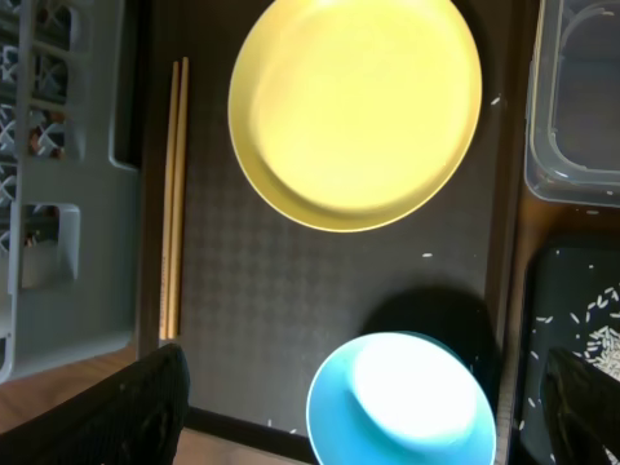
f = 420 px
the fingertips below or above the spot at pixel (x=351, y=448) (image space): above
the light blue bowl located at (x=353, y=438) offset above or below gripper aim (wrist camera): down by 17.9cm
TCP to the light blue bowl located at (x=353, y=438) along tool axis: 13.1cm
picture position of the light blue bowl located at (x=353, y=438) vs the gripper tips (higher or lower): lower
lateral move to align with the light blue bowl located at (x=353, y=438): left by 0.5cm
